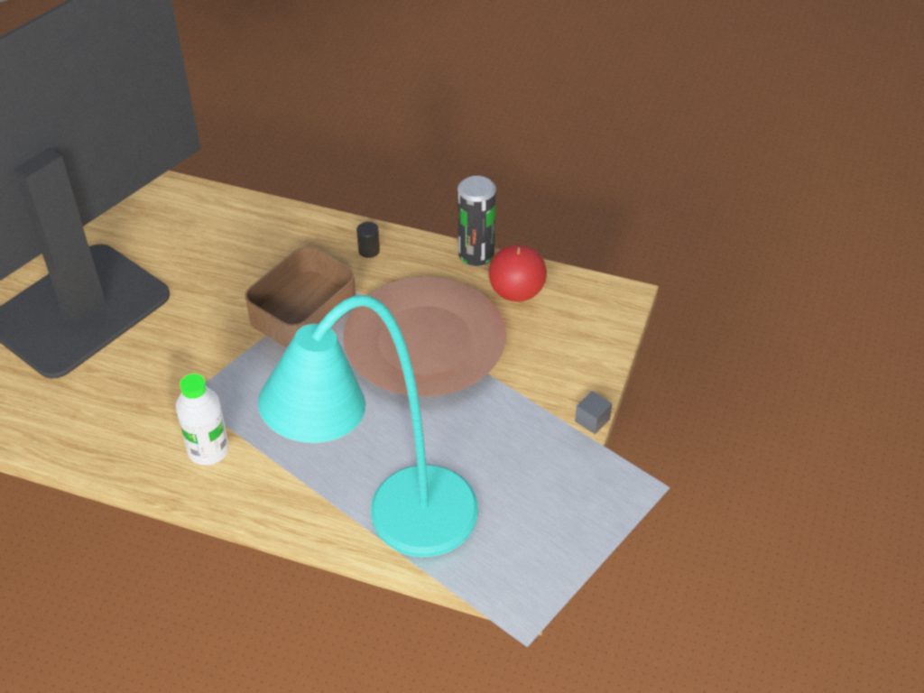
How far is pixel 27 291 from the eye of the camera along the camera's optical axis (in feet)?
6.04

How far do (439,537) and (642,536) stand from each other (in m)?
1.07

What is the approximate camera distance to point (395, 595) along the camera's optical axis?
8.038 feet

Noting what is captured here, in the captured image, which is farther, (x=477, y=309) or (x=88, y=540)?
(x=88, y=540)

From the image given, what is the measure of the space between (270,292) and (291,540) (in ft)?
1.35

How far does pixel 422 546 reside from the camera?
154.2 centimetres

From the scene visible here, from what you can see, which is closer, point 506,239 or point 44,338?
point 44,338

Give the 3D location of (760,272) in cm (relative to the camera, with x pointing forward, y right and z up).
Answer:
(302.9, 69.8, 17.4)

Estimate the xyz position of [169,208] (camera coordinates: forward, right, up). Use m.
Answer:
(1.971, -0.446, 0.210)

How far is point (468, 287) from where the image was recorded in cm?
183.6

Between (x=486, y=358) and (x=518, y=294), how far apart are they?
11.0 cm

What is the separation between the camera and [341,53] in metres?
3.61

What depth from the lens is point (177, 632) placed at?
240.0 cm

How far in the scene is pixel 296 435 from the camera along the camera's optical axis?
4.166ft

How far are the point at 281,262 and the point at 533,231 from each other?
1380mm

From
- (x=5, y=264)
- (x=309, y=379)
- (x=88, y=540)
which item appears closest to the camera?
(x=309, y=379)

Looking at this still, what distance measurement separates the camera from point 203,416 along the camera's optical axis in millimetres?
1580
